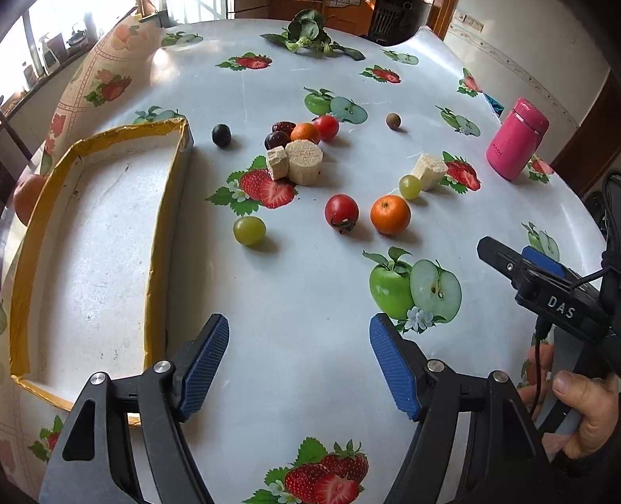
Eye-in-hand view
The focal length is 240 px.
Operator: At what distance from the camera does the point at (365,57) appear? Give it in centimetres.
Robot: about 39.2 centimetres
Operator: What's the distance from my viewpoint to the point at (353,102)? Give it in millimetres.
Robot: about 314 millimetres
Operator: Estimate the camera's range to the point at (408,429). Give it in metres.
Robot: about 0.136 metres
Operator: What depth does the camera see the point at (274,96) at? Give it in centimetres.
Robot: about 28.8 centimetres
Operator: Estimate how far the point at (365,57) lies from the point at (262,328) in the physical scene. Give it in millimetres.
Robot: about 550 millimetres
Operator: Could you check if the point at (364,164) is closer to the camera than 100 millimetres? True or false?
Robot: false
